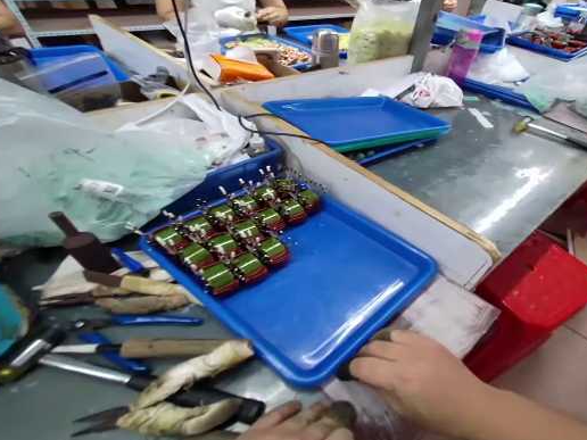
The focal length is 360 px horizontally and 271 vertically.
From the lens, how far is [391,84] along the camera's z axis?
2.768 feet

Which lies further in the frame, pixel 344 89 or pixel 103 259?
pixel 344 89

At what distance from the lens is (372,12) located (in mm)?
772

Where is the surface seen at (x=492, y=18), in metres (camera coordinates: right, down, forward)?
(0.757, -1.043, 1.139)

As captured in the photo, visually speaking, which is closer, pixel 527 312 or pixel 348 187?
pixel 348 187

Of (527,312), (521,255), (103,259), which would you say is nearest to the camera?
(103,259)

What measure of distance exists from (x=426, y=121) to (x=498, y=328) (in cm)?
63.9

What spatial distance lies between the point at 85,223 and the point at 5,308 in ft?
0.417

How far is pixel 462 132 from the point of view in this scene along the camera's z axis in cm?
78.3

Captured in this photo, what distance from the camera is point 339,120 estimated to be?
2.610 feet

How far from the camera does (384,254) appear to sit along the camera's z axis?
0.536 meters

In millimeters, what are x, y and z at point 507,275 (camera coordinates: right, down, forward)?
(501, 179, 790)

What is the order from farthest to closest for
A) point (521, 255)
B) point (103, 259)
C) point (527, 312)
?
1. point (521, 255)
2. point (527, 312)
3. point (103, 259)

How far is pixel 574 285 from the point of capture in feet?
2.437

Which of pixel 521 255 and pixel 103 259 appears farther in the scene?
pixel 521 255

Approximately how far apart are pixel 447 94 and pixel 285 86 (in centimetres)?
42.2

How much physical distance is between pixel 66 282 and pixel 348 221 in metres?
0.356

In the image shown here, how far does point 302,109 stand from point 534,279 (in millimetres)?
757

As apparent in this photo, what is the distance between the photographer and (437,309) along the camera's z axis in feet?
1.521

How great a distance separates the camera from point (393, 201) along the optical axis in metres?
0.470

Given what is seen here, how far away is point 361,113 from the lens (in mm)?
803

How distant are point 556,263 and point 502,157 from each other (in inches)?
15.30

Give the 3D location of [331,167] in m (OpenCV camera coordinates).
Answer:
(0.058, -0.105, 0.541)
